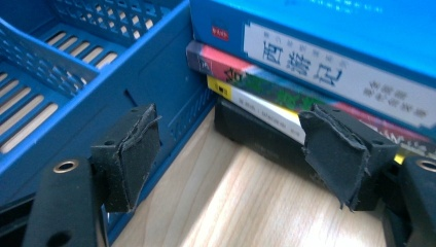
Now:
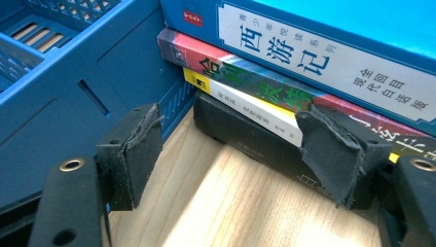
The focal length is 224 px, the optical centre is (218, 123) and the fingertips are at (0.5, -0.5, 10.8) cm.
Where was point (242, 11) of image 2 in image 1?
[266, 30]
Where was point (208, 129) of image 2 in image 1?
[226, 131]
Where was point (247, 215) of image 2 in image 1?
[263, 211]
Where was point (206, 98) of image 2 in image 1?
[227, 104]
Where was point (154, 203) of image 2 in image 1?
[178, 198]
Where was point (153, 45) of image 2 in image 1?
[182, 56]
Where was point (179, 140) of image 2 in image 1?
[199, 141]
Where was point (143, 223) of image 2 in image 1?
[169, 216]
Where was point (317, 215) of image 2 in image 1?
[327, 212]
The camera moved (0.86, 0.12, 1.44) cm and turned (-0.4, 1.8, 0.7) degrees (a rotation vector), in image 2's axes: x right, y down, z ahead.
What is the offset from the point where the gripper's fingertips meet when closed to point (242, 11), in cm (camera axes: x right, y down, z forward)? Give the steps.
In image 1: (266, 30)
Lens distortion: small
With the camera's turn undone = (266, 30) rotated by (0.4, -1.8, -0.7) degrees = (258, 28)
Disparity in y = 28 - 11 = 17 px
Pixels from centre = 28 - 123 = -95 px
Depth = (focal length * move down - pixels from centre * move ahead) / disparity = (224 * 0.12 - (-95) * 1.44) / 17 = (26.88 - (-136.8)) / 17 = 163.68 / 17 = 9.6 cm
Right of the camera = (x - centre x) * depth / focal length = (242 - 218) * 9.6 / 224 = 1.0 cm
Down from the camera = (y - centre y) * depth / focal length = (11 - 123) * 9.6 / 224 = -4.8 cm
From the fingertips = (right, down, depth) - fingertips = (1.0, -4.8, 9.6) - (0.5, -0.5, 10.8) = (0.5, -4.3, -1.2) cm
Between the fingers? no
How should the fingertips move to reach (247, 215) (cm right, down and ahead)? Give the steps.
In image 1: (263, 211)
Lens distortion: small
With the camera's turn undone = (263, 211) rotated by (0.4, -1.8, -0.7) degrees = (257, 208)
Disparity in x = 257 - 247 = 10 px
Pixels from centre = 257 - 218 = 39 px
Depth = (focal length * move right - pixels from centre * move ahead) / disparity = (224 * 0.86 - 39 * 1.44) / 10 = (192.64 - 56.16) / 10 = 136.48 / 10 = 13.6 cm
Right of the camera = (x - centre x) * depth / focal length = (247 - 218) * 13.6 / 224 = 1.8 cm
Down from the camera = (y - centre y) * depth / focal length = (215 - 123) * 13.6 / 224 = 5.6 cm
From the fingertips = (right, down, depth) - fingertips = (1.8, 5.6, 13.6) - (0.5, -0.5, 10.8) = (1.3, 6.1, 2.8) cm
Between the fingers? no
